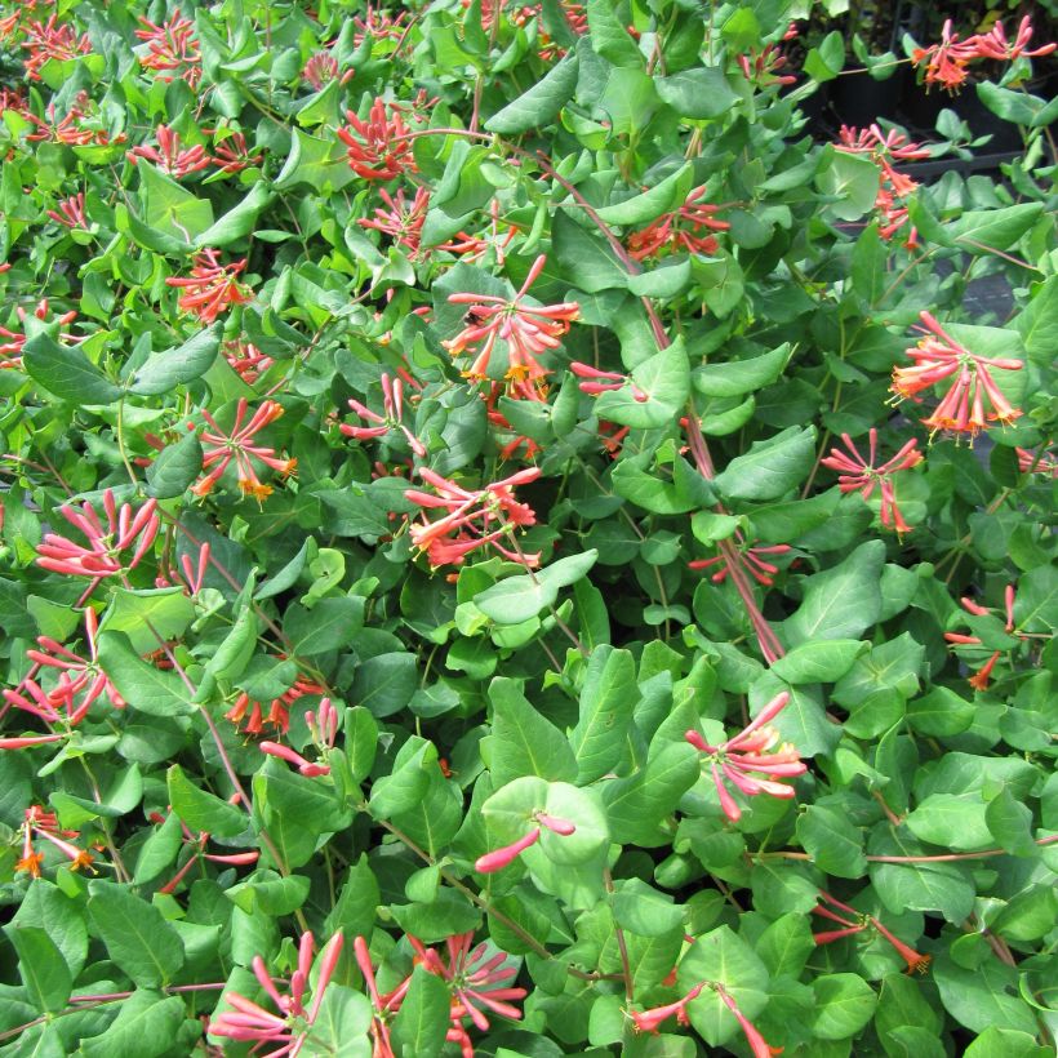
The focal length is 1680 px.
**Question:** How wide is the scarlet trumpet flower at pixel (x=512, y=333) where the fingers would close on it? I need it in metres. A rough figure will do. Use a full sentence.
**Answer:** To fit around the scarlet trumpet flower at pixel (x=512, y=333), the fingers should spread 0.08 m.

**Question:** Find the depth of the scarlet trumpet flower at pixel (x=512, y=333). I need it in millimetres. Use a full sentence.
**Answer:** The camera sees the scarlet trumpet flower at pixel (x=512, y=333) at a depth of 943 mm.

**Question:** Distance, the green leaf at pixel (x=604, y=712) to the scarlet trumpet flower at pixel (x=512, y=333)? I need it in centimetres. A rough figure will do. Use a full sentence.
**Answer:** distance from the green leaf at pixel (x=604, y=712) to the scarlet trumpet flower at pixel (x=512, y=333) is roughly 26 cm

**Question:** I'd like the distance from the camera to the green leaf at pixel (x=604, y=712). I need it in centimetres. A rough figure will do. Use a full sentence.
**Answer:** The z-distance from the camera to the green leaf at pixel (x=604, y=712) is 78 cm.

